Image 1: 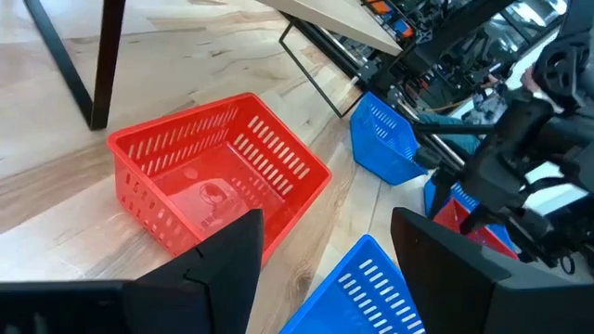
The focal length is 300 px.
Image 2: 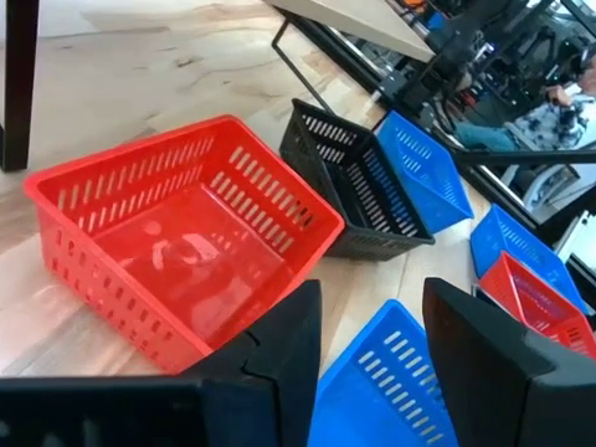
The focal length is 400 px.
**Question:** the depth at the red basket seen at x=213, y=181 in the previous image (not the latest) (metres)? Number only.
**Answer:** 0.273

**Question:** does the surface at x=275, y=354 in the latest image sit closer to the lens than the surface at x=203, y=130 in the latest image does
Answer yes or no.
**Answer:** yes

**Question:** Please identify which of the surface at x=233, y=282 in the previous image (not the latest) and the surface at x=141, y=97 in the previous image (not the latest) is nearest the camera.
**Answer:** surface at x=233, y=282 in the previous image (not the latest)

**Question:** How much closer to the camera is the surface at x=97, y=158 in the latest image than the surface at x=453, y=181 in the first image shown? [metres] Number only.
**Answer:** 0.202

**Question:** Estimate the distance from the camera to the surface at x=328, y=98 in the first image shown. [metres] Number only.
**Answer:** 0.572

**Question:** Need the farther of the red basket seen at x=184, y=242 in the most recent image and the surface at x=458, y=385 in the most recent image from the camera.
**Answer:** red basket seen at x=184, y=242 in the most recent image

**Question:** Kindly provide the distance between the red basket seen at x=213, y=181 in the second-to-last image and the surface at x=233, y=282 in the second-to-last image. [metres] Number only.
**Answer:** 0.210

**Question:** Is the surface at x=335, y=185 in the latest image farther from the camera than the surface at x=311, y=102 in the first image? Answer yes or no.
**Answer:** no

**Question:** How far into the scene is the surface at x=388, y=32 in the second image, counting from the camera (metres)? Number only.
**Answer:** 0.365

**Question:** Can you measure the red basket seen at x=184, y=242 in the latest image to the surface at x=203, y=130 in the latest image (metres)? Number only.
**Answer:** 0.074

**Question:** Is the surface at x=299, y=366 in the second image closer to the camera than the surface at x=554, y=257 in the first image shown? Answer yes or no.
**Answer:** yes

